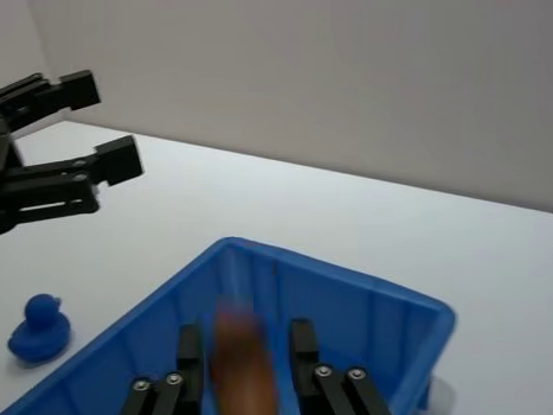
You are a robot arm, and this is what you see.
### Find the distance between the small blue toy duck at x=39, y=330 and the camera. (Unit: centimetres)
38.4cm

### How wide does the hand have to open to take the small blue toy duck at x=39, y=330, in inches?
1.6in

